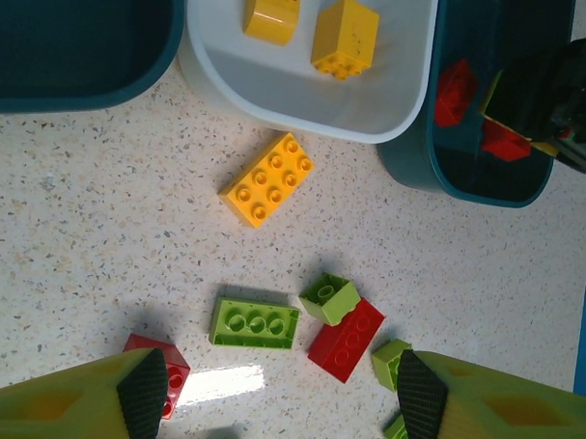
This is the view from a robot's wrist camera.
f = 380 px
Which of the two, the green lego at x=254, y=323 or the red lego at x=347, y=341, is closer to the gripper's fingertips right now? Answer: green lego
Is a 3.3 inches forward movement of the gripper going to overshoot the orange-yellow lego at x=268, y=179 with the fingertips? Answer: No
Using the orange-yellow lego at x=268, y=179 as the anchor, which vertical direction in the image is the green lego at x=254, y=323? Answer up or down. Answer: down
